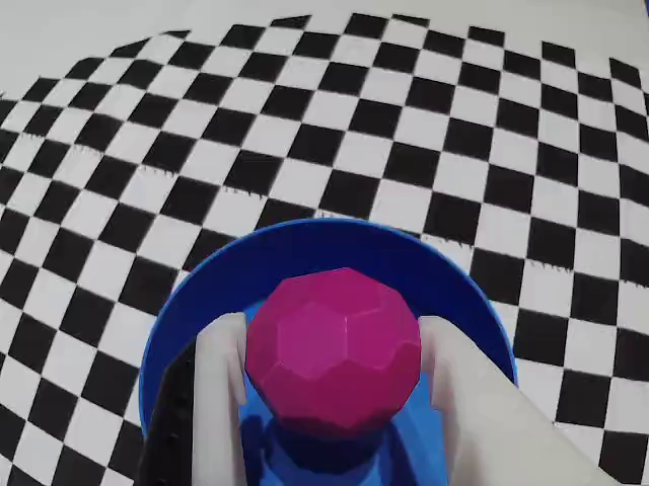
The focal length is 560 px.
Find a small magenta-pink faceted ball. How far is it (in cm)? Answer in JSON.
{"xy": [335, 346], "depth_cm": 10.4}
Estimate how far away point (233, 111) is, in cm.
23.1
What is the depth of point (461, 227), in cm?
20.6
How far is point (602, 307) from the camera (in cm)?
19.0
